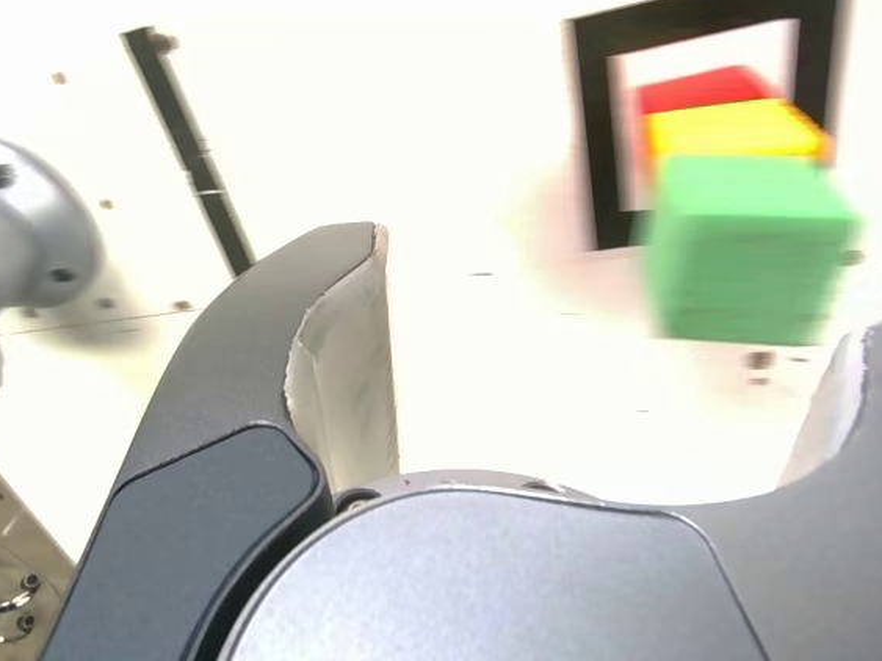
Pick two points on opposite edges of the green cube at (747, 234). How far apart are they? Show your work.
True span ≈ 5.2 cm
Opposite edges: (741, 340), (753, 158)
Span in pixels = √((753 − 741)² + (340 − 158)²) = 182 px
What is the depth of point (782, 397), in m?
0.318
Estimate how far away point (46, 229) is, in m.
0.323
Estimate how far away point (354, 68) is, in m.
0.265
